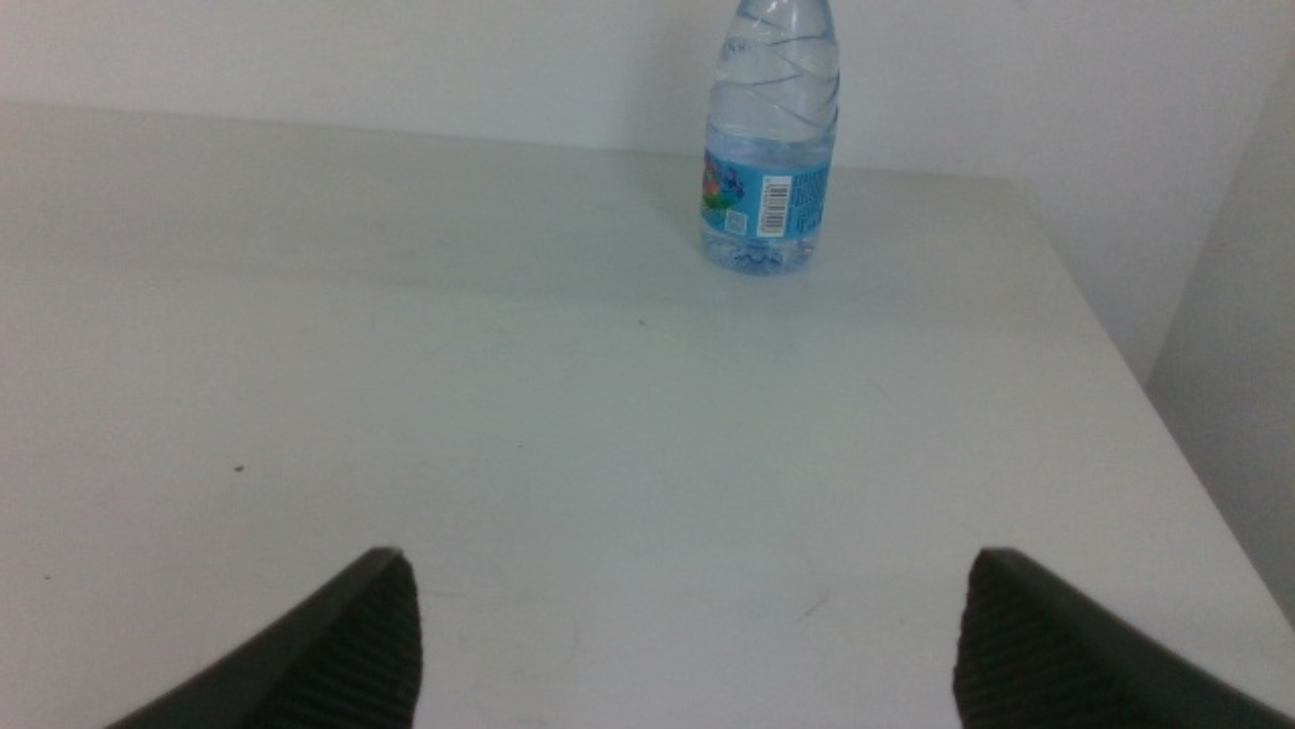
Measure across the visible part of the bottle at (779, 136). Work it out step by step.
Physical size: about 6.2 cm
Edges: (706, 131), (831, 140)
Apparent size = sqrt((831 - 706)^2 + (140 - 131)^2) = 125 px
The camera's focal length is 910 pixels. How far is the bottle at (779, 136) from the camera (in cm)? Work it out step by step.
Distance = focal length * physical size / apparent size = 910 * 6.2 / 125 = 45.1 cm
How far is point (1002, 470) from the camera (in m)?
0.36
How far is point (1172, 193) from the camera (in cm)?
61.1
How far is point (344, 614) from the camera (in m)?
0.10
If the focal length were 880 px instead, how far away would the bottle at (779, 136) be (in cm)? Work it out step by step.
Distance = focal length * physical size / apparent size = 880 * 6.2 / 125 = 43.6 cm
